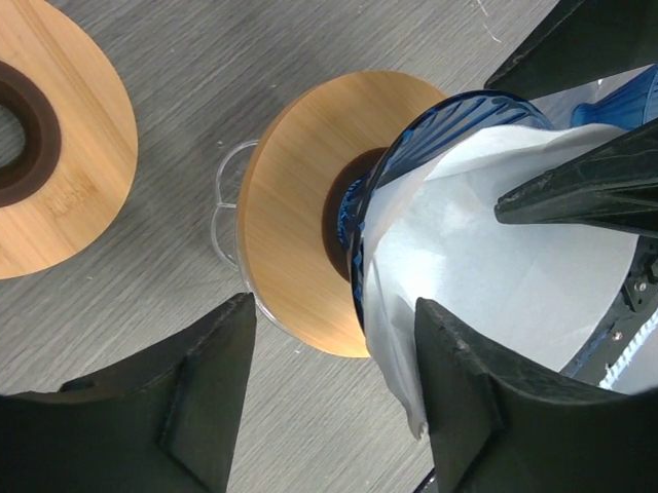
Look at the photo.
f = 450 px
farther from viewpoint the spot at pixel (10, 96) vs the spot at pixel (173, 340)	the spot at pixel (10, 96)
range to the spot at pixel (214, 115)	24 cm
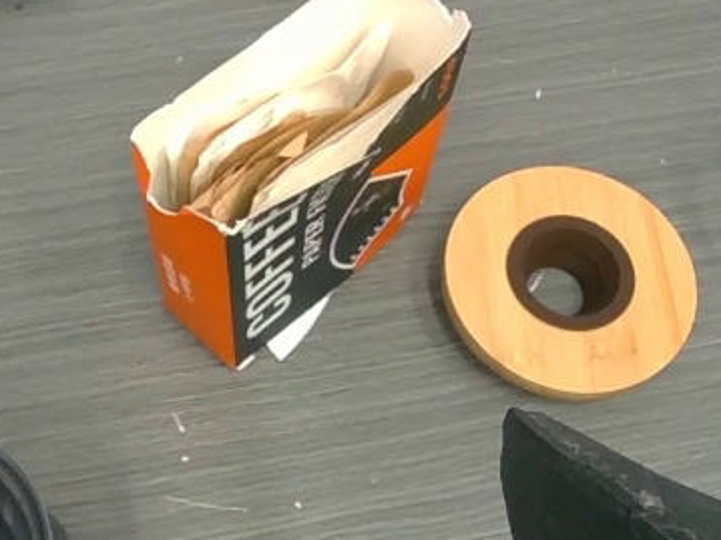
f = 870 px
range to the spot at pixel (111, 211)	44 cm
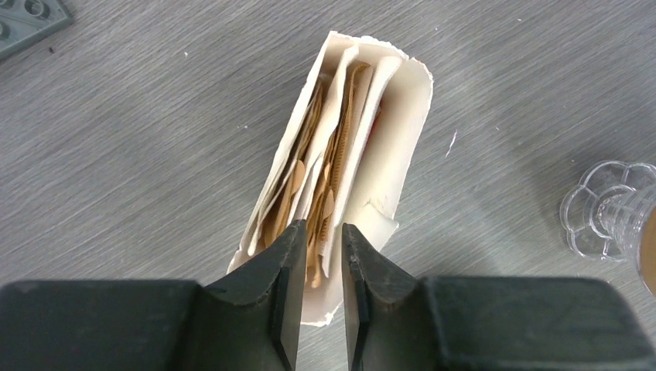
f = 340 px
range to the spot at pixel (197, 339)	4 cm
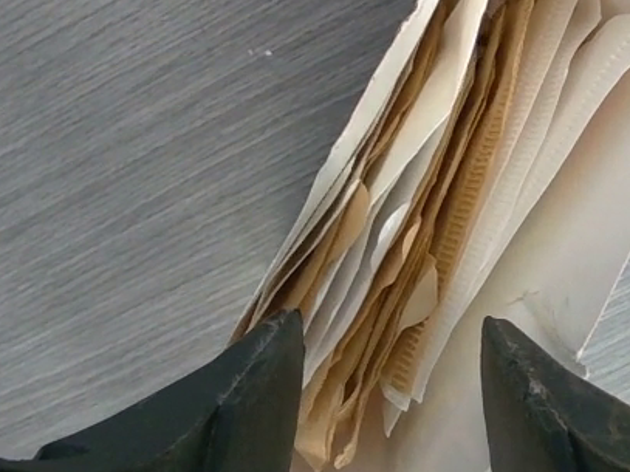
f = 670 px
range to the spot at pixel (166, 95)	26 cm
